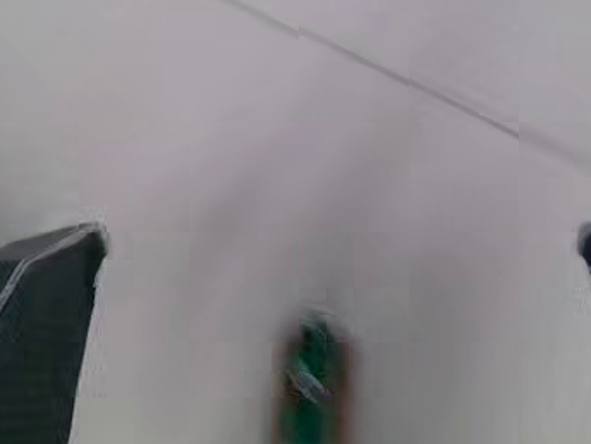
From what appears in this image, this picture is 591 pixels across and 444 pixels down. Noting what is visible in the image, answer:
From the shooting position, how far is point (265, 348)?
21.7cm

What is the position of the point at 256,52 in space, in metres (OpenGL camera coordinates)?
(-0.017, 0.073, -0.288)

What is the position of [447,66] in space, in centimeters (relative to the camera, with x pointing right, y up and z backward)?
(6.2, 6.3, -27.2)

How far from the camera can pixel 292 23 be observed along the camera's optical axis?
0.293 metres

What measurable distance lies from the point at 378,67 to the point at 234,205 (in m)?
0.085

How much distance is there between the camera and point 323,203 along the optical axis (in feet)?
0.809

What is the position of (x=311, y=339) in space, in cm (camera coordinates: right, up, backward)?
(0.5, -3.8, -21.7)

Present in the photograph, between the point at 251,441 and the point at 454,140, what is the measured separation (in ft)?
0.431

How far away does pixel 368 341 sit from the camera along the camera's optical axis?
21.4cm

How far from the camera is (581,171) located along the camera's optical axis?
0.784 feet

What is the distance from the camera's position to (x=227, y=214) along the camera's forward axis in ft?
0.810

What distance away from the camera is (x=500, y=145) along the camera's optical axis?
0.250m

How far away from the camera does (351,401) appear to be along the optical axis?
0.206 metres

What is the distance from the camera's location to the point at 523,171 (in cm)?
24.3
